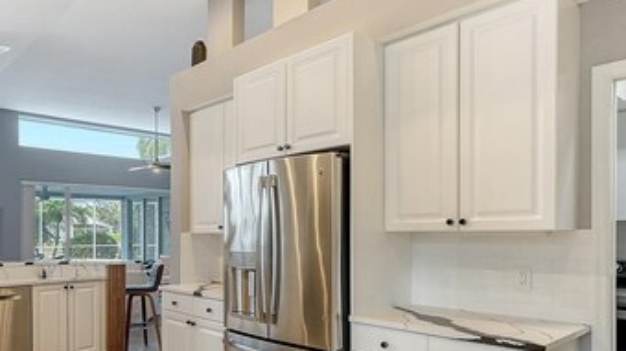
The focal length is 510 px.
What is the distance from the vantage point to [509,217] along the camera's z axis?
2.57 meters

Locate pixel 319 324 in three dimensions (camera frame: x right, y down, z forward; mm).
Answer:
(26, 810, 2731)

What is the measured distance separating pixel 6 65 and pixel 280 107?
4.21 meters

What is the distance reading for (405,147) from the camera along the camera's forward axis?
9.66 feet

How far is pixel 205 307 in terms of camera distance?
142 inches

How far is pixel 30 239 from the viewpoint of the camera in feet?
25.1

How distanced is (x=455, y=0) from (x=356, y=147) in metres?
0.83

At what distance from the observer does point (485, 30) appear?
2.72 m

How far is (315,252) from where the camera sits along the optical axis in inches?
109

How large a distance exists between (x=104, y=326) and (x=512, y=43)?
14.2ft

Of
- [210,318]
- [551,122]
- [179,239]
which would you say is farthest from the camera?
[179,239]

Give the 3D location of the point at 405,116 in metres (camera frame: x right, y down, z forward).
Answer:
(0.48, -0.30, 2.96)

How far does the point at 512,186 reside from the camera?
8.43 feet

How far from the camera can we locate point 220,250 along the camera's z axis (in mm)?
4319

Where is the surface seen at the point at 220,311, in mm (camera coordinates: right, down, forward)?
(-666, 973, 3499)

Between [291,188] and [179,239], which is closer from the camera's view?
[291,188]

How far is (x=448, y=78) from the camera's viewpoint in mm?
2814

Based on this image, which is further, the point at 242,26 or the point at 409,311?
the point at 242,26

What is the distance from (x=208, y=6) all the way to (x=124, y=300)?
2.98m

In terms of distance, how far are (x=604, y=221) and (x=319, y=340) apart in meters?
1.44

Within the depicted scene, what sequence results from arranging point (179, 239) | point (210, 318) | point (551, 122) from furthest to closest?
point (179, 239), point (210, 318), point (551, 122)

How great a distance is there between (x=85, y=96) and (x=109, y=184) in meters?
2.36

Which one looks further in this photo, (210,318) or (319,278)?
(210,318)
